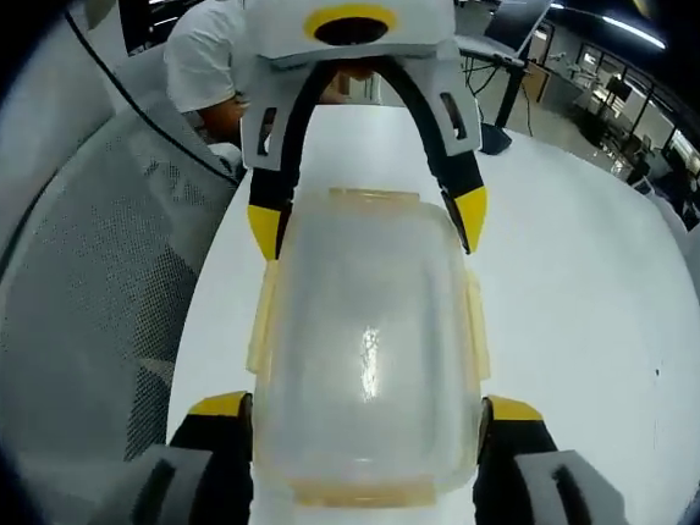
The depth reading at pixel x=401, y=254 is 0.178 m.
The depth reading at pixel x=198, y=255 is 0.260 m.
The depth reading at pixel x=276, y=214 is 0.144 m.
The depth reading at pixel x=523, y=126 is 1.972 m.
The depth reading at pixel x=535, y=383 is 0.160 m.
